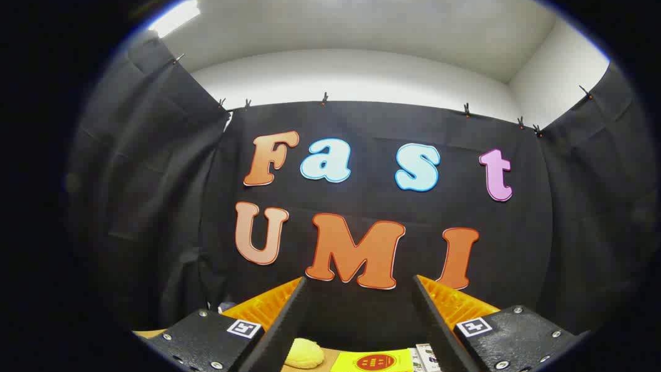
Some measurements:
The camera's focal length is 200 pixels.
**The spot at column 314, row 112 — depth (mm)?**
approx. 1161 millimeters

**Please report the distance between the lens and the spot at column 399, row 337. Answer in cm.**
approx. 55.6 centimeters

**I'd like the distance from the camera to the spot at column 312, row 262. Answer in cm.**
approx. 77.6 centimeters

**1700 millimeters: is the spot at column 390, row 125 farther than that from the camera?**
no

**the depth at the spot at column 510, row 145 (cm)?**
approx. 75.8 centimeters

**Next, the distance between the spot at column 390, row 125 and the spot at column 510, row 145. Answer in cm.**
approx. 68.5 centimeters

